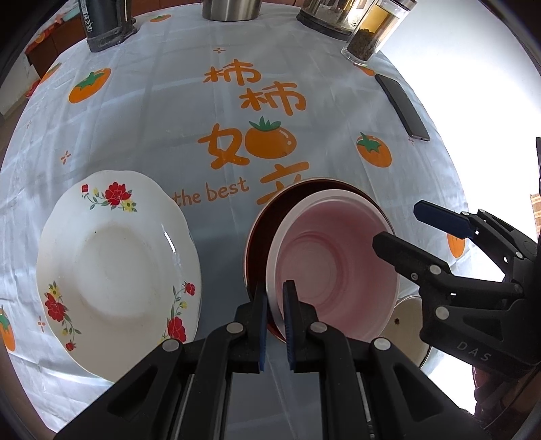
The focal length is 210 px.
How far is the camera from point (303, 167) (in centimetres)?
21.5

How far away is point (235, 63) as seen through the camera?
22.8cm

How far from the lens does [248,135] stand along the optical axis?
20.8cm

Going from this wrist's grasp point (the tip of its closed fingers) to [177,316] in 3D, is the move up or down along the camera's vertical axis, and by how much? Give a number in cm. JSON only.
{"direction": "down", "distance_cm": 2.7}

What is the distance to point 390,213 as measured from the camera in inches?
9.17

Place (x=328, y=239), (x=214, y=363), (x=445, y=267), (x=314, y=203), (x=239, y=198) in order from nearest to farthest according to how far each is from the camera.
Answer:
(x=214, y=363) < (x=445, y=267) < (x=314, y=203) < (x=328, y=239) < (x=239, y=198)

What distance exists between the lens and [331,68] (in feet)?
0.889

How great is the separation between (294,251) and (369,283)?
0.071 meters

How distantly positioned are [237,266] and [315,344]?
0.397 feet

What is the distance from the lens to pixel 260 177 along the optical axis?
0.202 meters

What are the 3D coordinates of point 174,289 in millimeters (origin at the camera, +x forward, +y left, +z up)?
(140, 74, -42)

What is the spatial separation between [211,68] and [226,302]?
11.98 inches

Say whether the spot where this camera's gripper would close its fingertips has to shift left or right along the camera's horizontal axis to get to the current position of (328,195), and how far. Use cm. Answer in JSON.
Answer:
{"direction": "right", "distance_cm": 3.8}

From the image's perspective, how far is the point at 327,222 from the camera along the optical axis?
16.1 centimetres

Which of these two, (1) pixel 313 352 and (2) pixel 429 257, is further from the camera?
(2) pixel 429 257

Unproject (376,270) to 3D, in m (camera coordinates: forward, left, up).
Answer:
(0.158, -0.088, -0.032)

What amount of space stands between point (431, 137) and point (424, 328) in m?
0.430

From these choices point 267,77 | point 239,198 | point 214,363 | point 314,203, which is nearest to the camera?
point 214,363

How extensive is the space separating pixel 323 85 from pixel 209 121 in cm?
18.8

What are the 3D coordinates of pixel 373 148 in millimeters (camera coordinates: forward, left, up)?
(249, -141, 119)

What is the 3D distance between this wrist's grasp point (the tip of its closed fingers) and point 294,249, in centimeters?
4.6

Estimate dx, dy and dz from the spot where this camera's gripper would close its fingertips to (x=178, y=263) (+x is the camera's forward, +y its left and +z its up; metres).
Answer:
(0.008, 0.068, 0.013)

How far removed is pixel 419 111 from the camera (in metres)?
0.317

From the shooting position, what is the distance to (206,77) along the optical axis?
21.3 centimetres

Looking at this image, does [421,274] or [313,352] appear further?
[421,274]

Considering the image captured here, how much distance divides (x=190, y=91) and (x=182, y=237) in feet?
0.652

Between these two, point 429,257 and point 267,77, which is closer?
point 429,257
